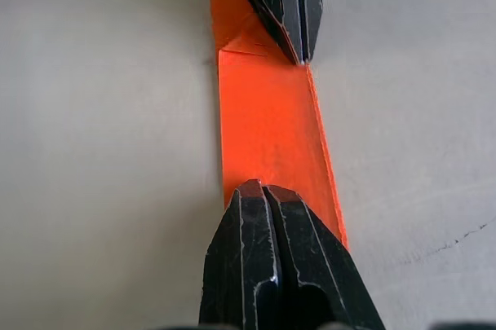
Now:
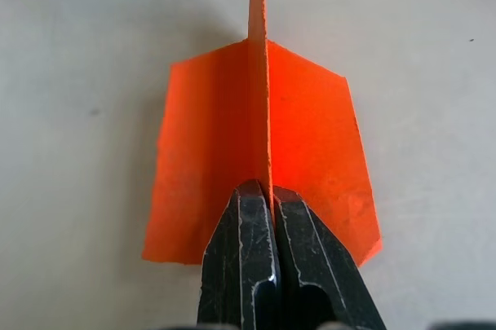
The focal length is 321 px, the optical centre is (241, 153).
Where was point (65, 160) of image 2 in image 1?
[175, 122]
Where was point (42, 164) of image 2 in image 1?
[151, 124]
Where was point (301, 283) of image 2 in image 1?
on the gripper
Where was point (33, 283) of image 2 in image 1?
[167, 246]
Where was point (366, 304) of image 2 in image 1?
on the gripper
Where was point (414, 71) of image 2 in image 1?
out of view
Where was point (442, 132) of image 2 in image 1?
out of view
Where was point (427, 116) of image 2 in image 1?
out of view
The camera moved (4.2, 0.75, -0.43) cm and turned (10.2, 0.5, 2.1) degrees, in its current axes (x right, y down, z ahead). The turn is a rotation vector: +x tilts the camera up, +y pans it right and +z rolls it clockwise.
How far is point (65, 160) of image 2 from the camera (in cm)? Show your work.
In image 1: (175, 122)
Lens distortion: small
With the camera's turn undone = (175, 122) rotated by (-10.2, -0.5, -2.1) degrees = (172, 182)
Parallax in x = 172 - 65 = 107 px
Pixels from centre = 172 - 241 = -69 px
Depth = (focal length * move right - pixels from centre * move ahead) / parallax = (321 * 4.2 - (-69) * (-0.43)) / 107 = (1348.2 - 29.67) / 107 = 1318.53 / 107 = 12.3 cm
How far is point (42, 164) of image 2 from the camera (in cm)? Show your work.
In image 1: (151, 124)
Lens distortion: small
With the camera's turn undone = (151, 124) rotated by (-10.2, -0.5, -2.1) degrees = (148, 185)
Parallax in x = 148 - 42 = 106 px
Pixels from centre = 148 - 241 = -93 px
Depth = (focal length * move right - pixels from centre * move ahead) / parallax = (321 * 4.2 - (-93) * (-0.43)) / 106 = (1348.2 - 39.99) / 106 = 1308.21 / 106 = 12.3 cm
